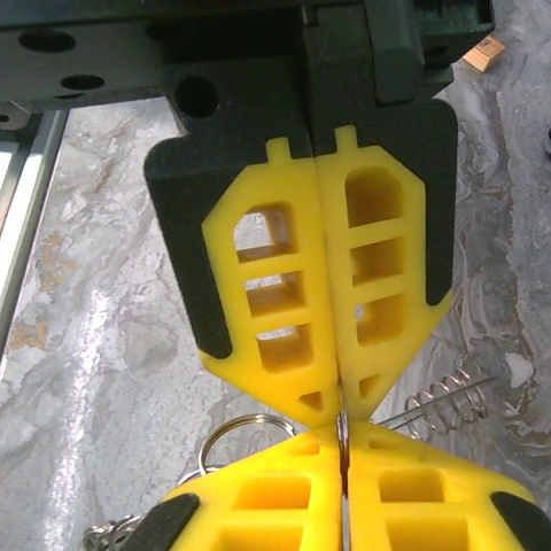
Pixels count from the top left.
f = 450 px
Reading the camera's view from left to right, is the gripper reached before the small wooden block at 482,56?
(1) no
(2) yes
(2)
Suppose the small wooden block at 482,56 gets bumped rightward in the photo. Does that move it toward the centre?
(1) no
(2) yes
(1)
